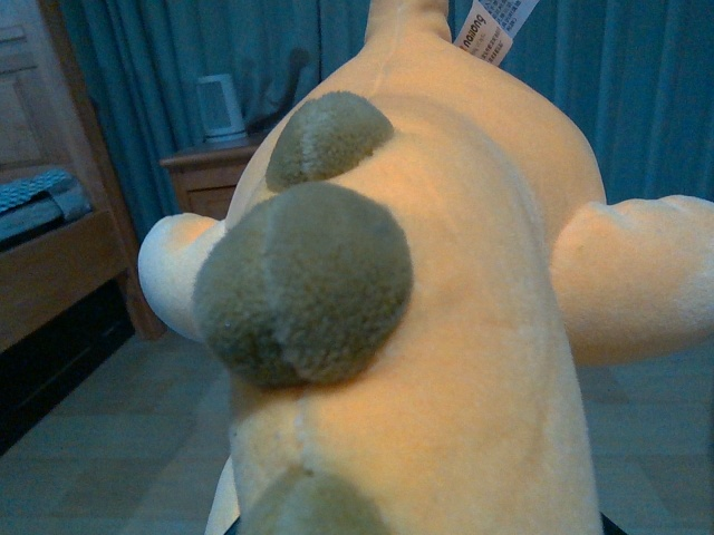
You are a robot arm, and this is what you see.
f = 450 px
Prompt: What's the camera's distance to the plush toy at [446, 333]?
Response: approximately 76 millimetres

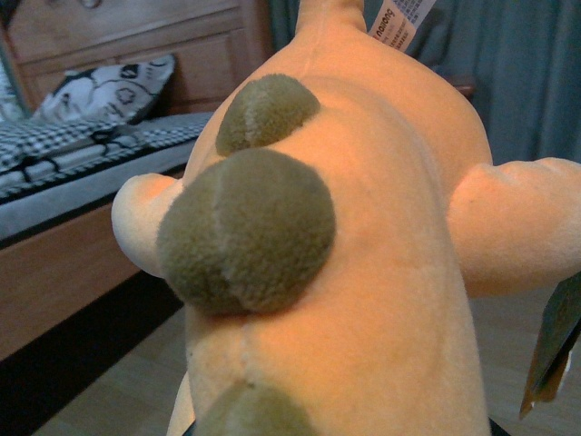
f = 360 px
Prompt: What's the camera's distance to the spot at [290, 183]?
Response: approximately 69 millimetres

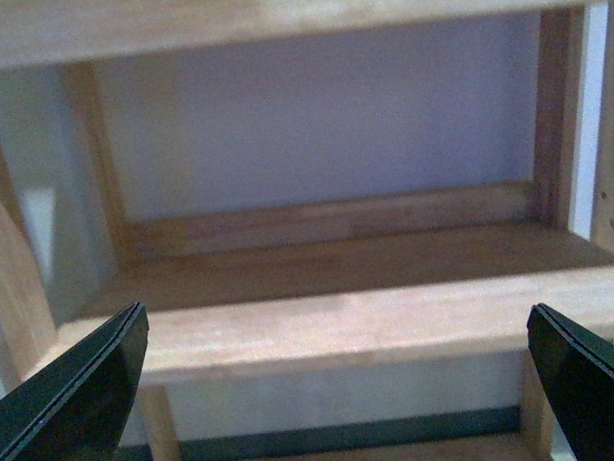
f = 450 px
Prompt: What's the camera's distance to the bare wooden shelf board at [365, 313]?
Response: approximately 448 millimetres

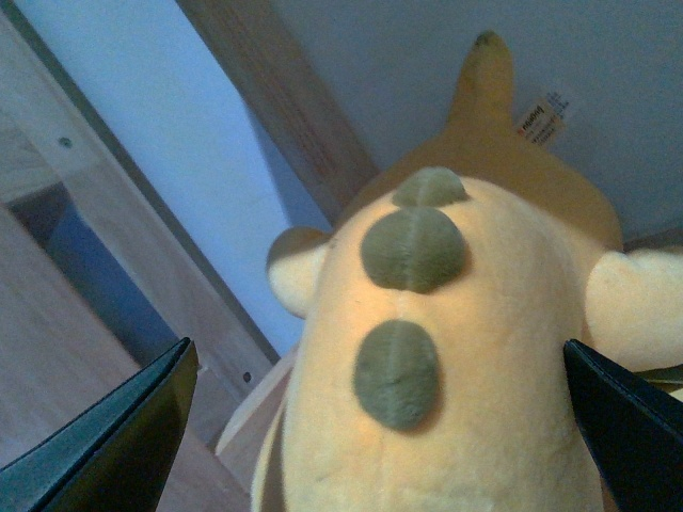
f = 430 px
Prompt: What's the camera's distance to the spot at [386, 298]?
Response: approximately 82 millimetres

